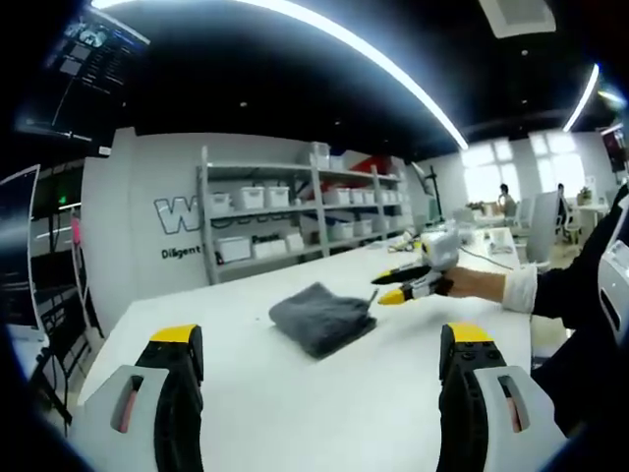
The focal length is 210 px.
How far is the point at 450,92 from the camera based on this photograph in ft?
8.173

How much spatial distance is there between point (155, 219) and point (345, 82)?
305.1 centimetres

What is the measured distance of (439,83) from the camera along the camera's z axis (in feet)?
7.461

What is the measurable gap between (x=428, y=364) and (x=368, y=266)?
74.1 centimetres

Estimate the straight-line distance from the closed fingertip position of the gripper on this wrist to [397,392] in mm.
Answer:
199

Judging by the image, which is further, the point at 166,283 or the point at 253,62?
the point at 166,283

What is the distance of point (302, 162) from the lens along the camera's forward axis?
3.315 m

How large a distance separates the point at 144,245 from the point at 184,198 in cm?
81.0

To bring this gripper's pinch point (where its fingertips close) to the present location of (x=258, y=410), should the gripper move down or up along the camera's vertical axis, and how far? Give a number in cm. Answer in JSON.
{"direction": "down", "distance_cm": 17.8}

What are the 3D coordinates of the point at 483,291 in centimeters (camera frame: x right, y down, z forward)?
(33.6, 11.5, 31.6)

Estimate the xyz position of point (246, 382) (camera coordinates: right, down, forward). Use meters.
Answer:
(-0.113, 0.231, 0.256)

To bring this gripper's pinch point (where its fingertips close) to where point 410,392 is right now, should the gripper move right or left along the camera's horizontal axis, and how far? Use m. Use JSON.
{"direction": "right", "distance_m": 0.120}

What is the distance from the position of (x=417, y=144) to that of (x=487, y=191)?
7.787 feet

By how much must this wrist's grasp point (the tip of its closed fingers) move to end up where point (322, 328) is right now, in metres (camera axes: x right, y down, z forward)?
(0.011, 0.113, 0.216)

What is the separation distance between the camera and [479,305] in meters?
0.350

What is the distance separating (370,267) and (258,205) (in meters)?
1.704

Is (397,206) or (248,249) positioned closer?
(248,249)

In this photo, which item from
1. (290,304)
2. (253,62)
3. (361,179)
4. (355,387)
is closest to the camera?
(355,387)

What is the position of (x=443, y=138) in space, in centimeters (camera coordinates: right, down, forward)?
(326.8, -252.2, 429.5)

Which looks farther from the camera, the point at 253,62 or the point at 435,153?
the point at 435,153

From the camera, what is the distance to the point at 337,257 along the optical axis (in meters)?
1.413

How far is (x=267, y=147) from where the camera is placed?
3.174 meters

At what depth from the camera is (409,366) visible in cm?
24.7

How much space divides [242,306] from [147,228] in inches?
89.78

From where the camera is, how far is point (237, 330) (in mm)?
450

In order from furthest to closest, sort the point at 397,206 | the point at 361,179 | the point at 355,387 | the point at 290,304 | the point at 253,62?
the point at 397,206
the point at 361,179
the point at 253,62
the point at 290,304
the point at 355,387

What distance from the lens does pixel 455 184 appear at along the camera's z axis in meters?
4.939
